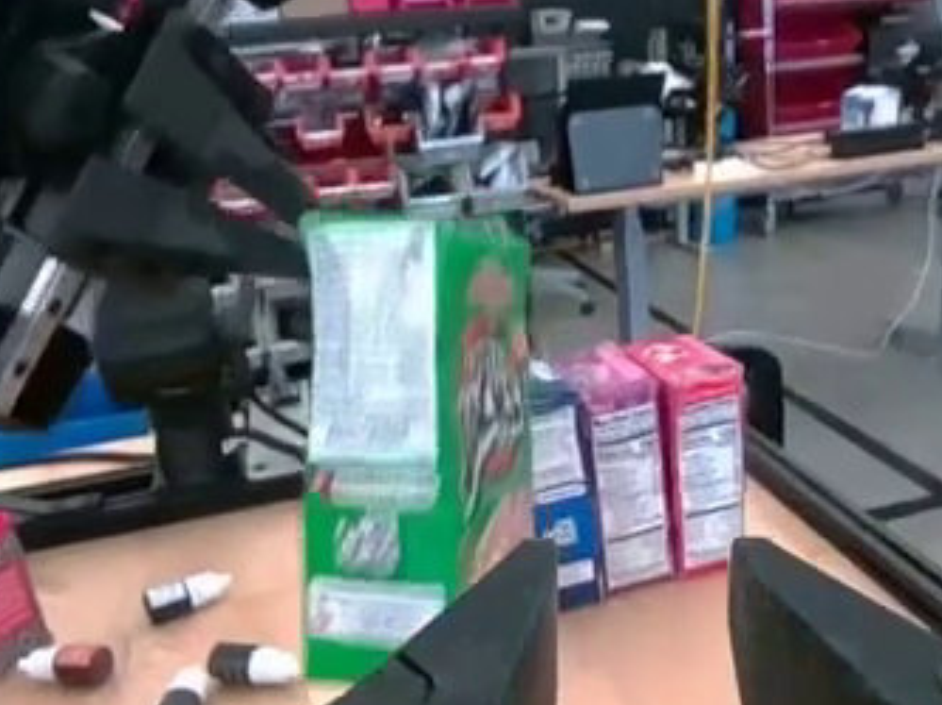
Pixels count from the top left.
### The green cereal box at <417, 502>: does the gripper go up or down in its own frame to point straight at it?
down

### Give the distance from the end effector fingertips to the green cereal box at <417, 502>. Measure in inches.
about 4.5 inches

